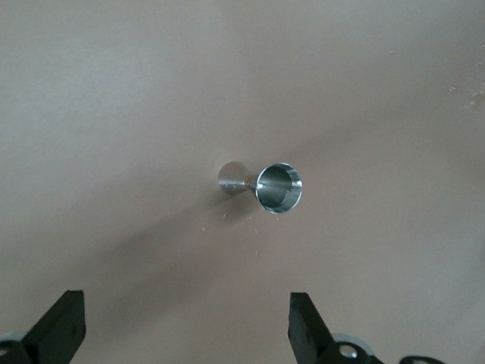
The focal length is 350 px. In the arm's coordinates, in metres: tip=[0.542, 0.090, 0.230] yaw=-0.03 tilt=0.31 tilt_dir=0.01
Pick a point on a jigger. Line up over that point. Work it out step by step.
Jigger: pixel (277, 185)
Spot straight below the gripper: (136, 207)
Offset right in the image ≈ 0.126 m
Offset up in the image ≈ 0.029 m
Image right, in the arm's axes = (cos(yaw), sin(yaw)) = (cos(-0.03), sin(-0.03)) = (1.000, -0.030)
Image up, in the arm's axes = (-sin(yaw), cos(yaw)) = (0.030, 1.000)
Move = offset right × image right + offset up × image up = 0.126 × (1.000, -0.030) + 0.029 × (0.030, 1.000) = (0.127, 0.025) m
Target = tip + move = (0.542, 0.090) + (0.127, 0.025) = (0.669, 0.115) m
Distance to move = √(0.127² + 0.025²) = 0.129 m
Lined up already (within 0.02 m)? 0.129 ≥ 0.02, so no
